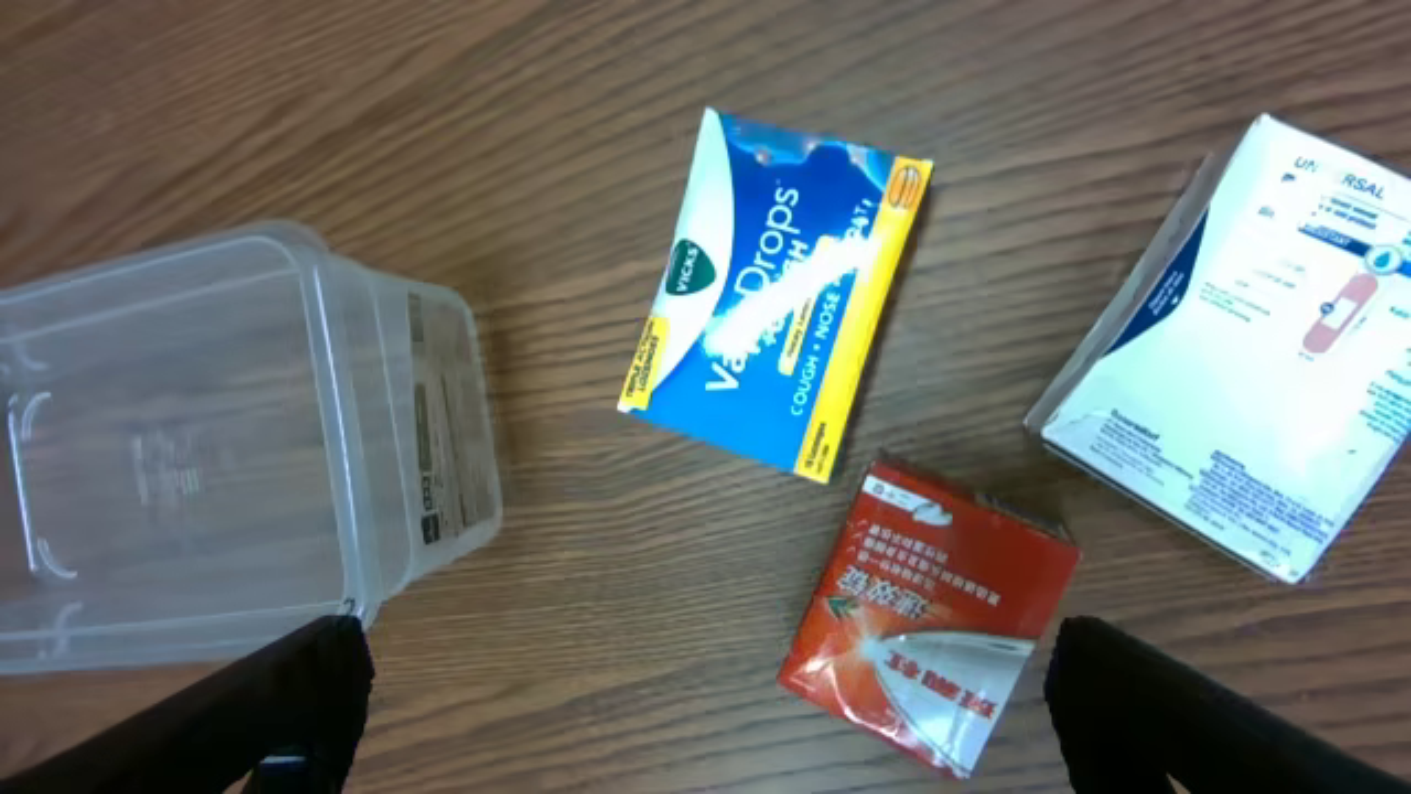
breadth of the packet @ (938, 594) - 6.8 centimeters
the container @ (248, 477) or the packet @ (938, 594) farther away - the container
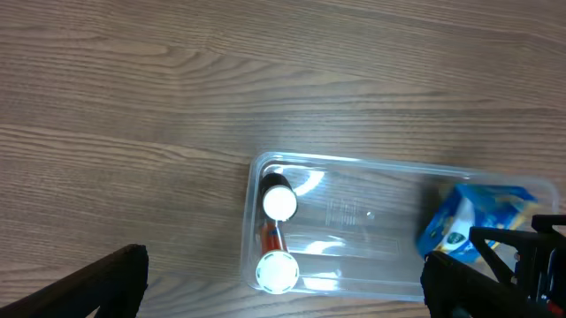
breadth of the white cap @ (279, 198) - 2.9 centimeters
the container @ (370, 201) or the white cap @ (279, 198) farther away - the container
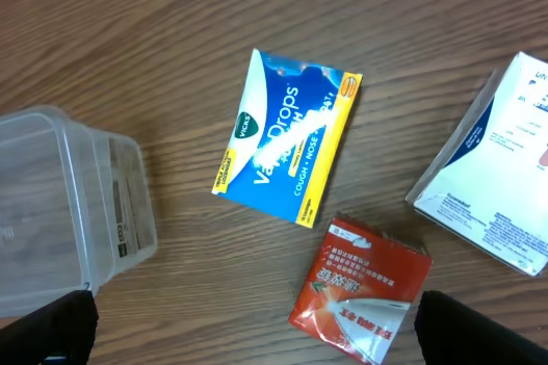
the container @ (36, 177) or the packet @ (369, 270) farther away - the container
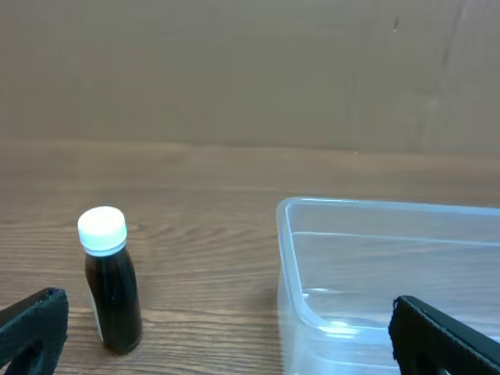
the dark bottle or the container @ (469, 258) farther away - the container
